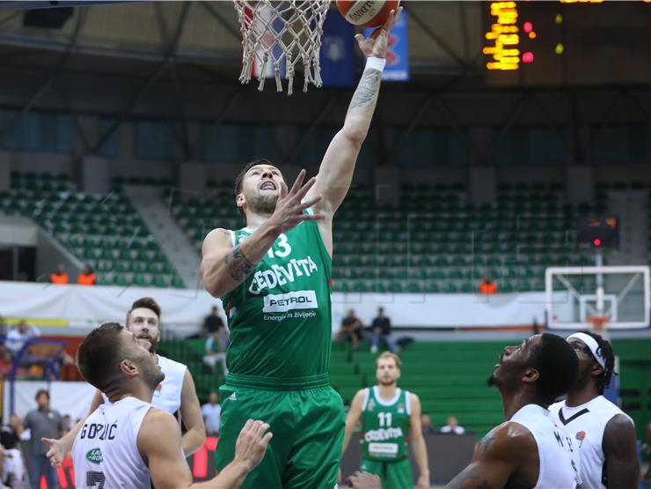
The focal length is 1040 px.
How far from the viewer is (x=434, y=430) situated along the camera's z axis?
759 inches

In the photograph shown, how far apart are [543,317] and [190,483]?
1934 centimetres

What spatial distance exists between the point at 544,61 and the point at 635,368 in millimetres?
7634

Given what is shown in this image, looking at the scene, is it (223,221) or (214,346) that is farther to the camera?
(223,221)

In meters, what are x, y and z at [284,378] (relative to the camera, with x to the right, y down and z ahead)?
(-0.19, 0.63, 4.89)

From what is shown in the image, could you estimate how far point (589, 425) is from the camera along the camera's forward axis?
5262 millimetres

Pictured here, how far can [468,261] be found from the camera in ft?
88.9

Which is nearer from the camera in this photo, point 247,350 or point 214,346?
point 247,350

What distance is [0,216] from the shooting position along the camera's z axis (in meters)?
25.6

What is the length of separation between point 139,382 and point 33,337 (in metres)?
15.6

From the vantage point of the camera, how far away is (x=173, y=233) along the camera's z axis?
90.9ft

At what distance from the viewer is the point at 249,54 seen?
6211 mm

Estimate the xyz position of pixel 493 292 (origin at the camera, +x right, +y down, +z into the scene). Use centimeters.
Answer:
(391, 110, 2414)

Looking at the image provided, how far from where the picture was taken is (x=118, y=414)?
413 cm

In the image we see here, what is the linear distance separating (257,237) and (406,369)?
1807 cm

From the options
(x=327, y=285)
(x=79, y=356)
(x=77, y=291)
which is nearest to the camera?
(x=79, y=356)

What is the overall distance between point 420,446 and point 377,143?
20577 mm

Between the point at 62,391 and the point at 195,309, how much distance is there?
188 inches

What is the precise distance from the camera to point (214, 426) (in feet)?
61.3

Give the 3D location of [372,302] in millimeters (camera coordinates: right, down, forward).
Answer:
(1103, 1361, 24338)

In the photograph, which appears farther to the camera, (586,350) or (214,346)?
(214,346)

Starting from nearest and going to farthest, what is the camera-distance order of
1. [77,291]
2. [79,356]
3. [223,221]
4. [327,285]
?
[79,356], [327,285], [77,291], [223,221]

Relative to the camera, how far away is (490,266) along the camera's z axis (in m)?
26.5
